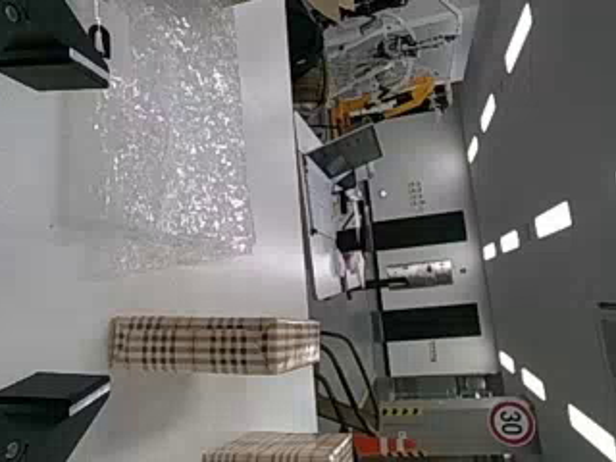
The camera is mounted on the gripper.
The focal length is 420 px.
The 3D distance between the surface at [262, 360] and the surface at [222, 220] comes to 0.17 m.
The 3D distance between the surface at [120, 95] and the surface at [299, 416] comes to 0.50 m.
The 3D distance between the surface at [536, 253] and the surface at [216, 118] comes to 6.45 m.
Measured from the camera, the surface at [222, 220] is 0.37 m away.
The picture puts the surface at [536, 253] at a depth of 5.90 m.
